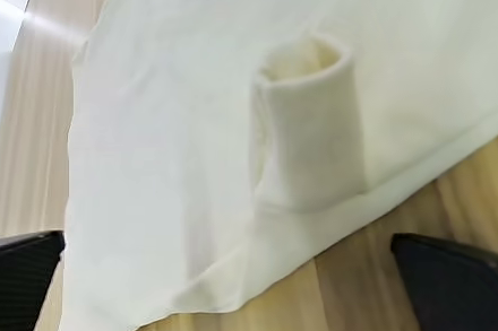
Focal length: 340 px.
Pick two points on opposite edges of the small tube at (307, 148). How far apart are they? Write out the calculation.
Real span: about 5.1 cm
Edge pixels: (299, 38), (312, 211)
Span in pixels = sqrt((312 - 299)^2 + (211 - 38)^2) = 173 px
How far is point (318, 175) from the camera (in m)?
0.099
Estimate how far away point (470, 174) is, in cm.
8.4
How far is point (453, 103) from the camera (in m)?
0.088
